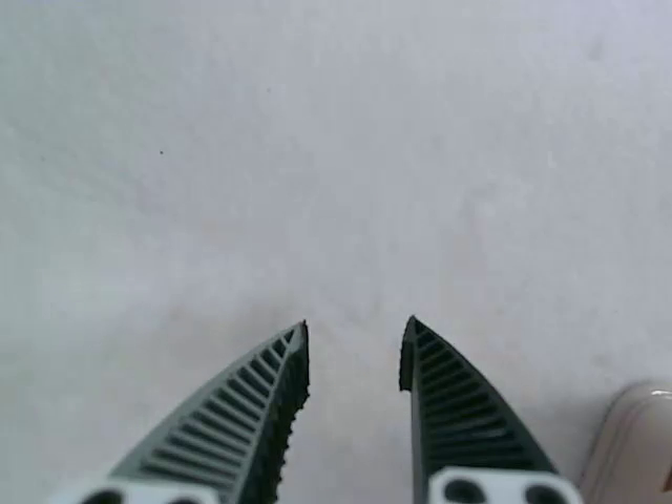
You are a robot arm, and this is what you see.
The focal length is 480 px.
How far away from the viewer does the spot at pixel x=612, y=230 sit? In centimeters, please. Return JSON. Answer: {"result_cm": 15.4}
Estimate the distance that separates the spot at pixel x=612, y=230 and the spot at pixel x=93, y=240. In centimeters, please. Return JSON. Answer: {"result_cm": 16.1}
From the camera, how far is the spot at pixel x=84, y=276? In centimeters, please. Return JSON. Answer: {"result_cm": 14.3}
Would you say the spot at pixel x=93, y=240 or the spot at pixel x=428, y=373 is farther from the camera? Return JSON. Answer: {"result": "spot at pixel x=93, y=240"}
